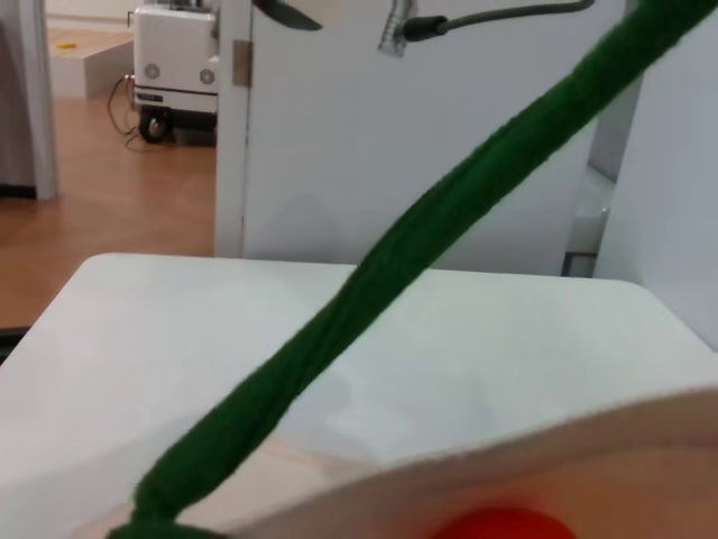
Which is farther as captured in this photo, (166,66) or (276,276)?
(166,66)

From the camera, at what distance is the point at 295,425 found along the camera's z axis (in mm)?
459

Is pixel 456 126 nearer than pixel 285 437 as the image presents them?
No

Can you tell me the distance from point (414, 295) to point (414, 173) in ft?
0.489

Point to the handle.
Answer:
(369, 292)

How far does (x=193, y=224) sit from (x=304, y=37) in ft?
7.143

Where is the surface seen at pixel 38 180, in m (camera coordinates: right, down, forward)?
(-1.408, -0.390, 2.947)

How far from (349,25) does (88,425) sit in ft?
1.449

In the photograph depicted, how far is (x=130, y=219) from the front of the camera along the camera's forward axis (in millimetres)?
2742

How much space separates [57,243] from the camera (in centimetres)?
247.5

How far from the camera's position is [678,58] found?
0.684 metres

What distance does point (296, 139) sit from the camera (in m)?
0.717

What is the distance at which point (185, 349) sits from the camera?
547 mm

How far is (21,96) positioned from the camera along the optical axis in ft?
9.251

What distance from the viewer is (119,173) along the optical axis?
10.707 feet

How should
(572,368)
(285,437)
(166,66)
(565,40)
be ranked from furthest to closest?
(166,66), (565,40), (572,368), (285,437)

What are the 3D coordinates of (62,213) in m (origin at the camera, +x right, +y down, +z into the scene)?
(-1.214, -0.228, 2.735)

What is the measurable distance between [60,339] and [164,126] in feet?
11.256
